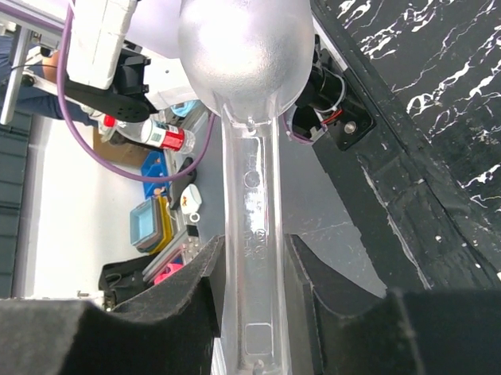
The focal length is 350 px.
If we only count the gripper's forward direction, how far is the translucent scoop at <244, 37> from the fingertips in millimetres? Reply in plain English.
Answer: 47 mm or so.
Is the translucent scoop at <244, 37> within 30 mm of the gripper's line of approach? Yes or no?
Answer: No.
